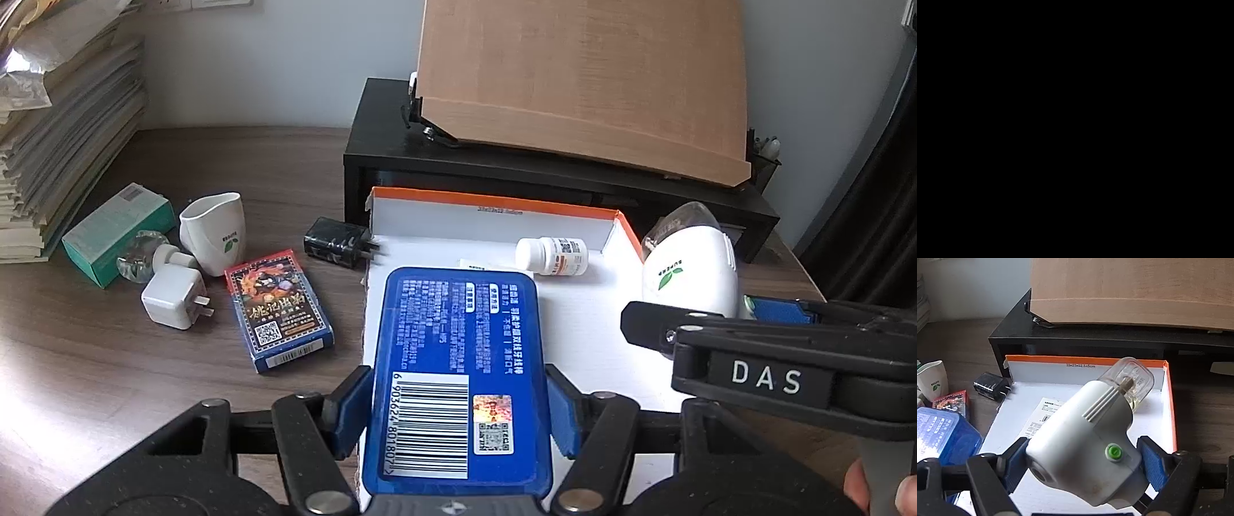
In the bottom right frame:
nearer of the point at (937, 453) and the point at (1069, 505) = point at (937, 453)
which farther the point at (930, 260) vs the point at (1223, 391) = point at (930, 260)
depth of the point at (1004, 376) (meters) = 0.400
